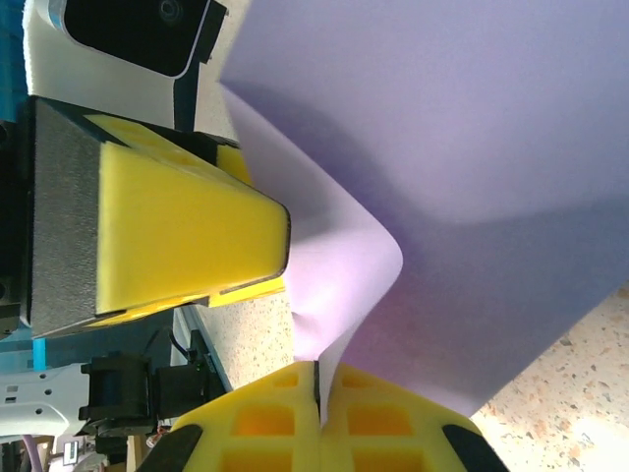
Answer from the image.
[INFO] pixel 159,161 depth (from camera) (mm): 76
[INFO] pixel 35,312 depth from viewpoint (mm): 94
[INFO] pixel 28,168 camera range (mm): 105
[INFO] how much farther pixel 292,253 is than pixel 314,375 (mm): 33
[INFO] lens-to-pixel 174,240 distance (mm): 77
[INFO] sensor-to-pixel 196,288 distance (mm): 80
